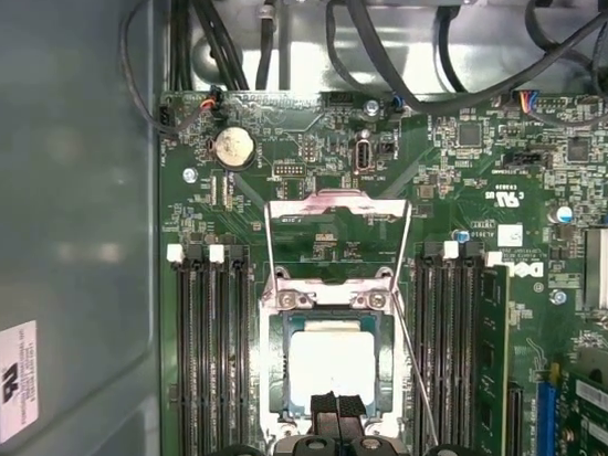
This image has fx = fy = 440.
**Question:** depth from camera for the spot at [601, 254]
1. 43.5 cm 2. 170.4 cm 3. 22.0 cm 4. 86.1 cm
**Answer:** 3.

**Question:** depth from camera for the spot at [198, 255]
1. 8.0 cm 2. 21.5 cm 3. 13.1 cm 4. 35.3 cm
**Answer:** 2.

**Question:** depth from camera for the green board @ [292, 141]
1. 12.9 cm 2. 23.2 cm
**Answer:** 2.

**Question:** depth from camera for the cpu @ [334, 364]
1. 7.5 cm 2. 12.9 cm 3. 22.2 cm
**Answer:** 3.

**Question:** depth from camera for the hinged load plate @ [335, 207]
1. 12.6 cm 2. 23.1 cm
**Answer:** 2.

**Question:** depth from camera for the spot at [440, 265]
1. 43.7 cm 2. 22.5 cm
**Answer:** 2.

